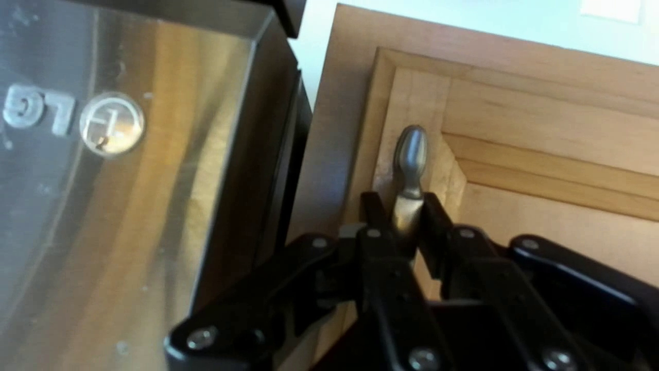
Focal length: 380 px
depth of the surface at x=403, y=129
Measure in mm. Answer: 180 millimeters
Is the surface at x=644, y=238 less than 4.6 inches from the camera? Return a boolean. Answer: False
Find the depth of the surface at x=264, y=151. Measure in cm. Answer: 13.4 centimeters
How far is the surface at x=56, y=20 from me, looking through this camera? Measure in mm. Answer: 109 millimeters
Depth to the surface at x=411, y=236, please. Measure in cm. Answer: 15.6 centimeters
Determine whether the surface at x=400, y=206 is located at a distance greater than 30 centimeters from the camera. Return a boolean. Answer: False
